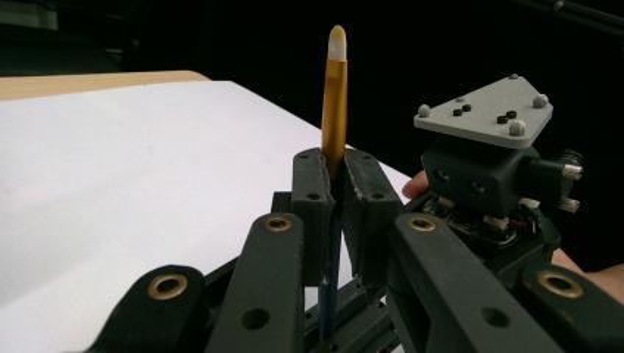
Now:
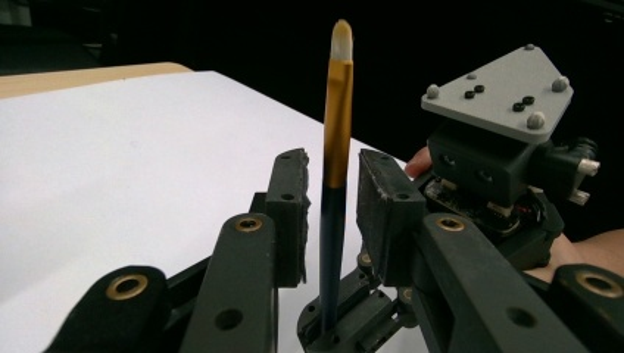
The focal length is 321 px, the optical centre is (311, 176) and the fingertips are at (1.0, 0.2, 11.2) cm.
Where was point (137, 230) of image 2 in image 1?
[149, 232]
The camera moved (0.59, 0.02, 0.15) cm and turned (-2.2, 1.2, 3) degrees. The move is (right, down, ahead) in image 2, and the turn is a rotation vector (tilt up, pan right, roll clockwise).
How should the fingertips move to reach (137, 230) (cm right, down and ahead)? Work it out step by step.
Same point in image 1: (149, 232)
Lens distortion: small
Without the rotation = (149, 232) rotated by (2.2, -1.2, -3) degrees = (144, 229)
Parallax in x = 144 - 137 = 7 px, too small to triangulate
Depth by eye ≈ 25.8 cm
Right of the camera = (x - centre x) × depth / focal length = (137 - 311) × 25.8 / 321 = -14.0 cm
Down from the camera = (y - centre y) × depth / focal length = (230 - 176) × 25.8 / 321 = 4.3 cm
From the fingertips = (right, down, depth) - fingertips = (-14.0, 4.3, 25.8) - (1.0, 0.2, 11.2) = (-15.0, 4.1, 14.6) cm
Between the fingers? no
